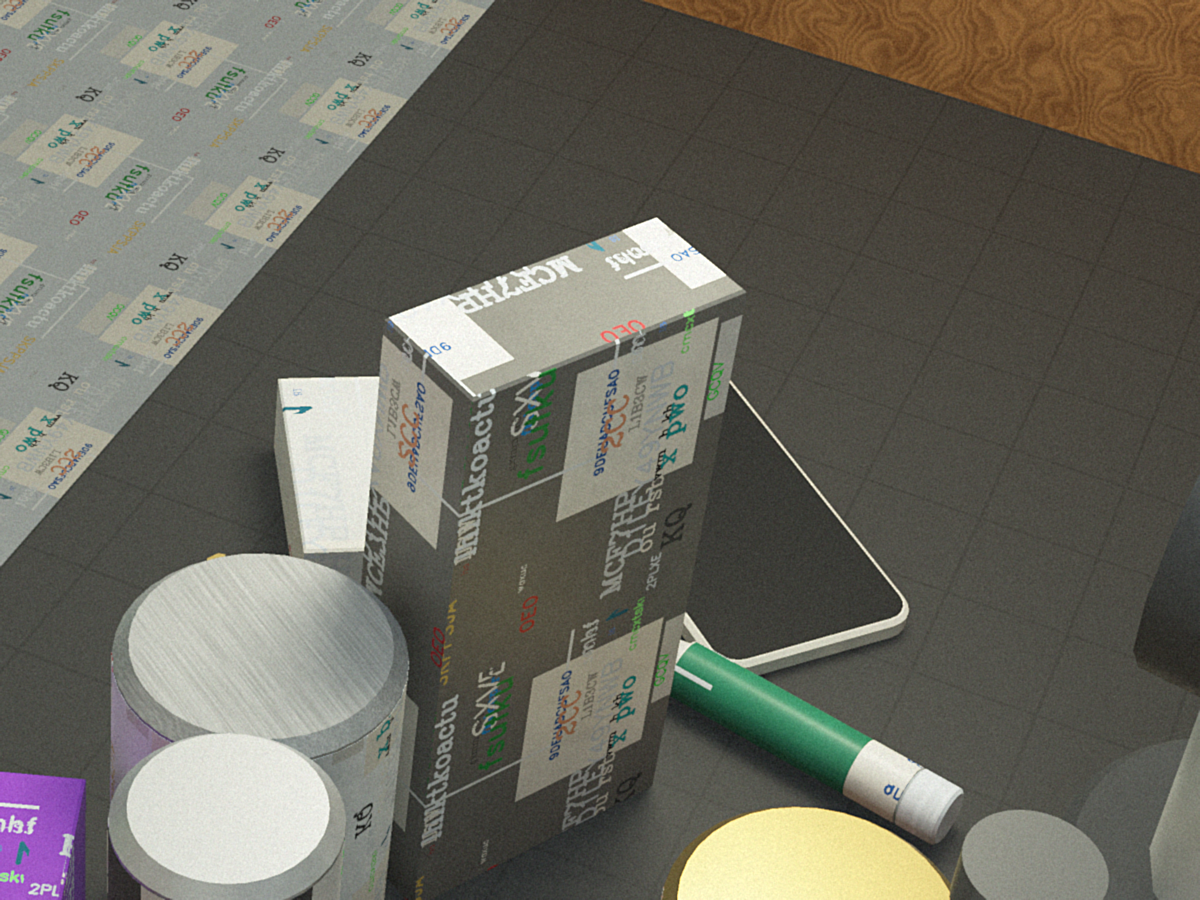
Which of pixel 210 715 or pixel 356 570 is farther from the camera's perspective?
pixel 356 570

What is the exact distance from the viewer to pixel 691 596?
0.889 m

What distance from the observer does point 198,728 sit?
0.683 metres

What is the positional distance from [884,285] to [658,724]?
0.280 m

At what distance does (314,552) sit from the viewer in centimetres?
85.3

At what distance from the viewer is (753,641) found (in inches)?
34.53

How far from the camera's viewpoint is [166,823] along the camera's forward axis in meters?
0.626

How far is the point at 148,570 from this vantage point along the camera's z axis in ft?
2.890

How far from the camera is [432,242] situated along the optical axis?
1.030m

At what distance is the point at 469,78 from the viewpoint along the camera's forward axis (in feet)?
3.660

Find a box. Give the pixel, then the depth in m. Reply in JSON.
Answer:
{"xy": [542, 537], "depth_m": 0.723}

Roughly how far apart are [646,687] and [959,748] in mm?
118

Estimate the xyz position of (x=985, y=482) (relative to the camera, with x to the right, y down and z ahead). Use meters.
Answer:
(0.131, 0.011, 0.963)

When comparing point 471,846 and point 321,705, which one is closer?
point 321,705

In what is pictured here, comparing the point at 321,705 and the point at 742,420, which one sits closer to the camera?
the point at 321,705

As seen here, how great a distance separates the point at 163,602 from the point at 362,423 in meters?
0.195

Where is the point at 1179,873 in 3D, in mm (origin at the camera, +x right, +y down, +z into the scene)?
(157, 115, 766)
